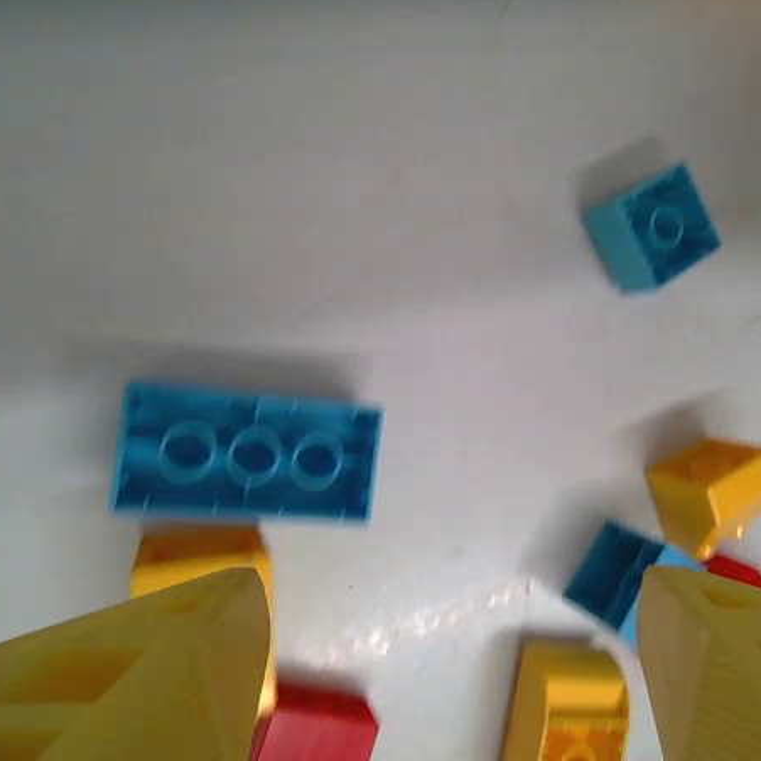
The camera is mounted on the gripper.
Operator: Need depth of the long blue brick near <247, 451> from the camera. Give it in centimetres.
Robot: ~17 cm
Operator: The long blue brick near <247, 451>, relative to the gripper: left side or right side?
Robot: left
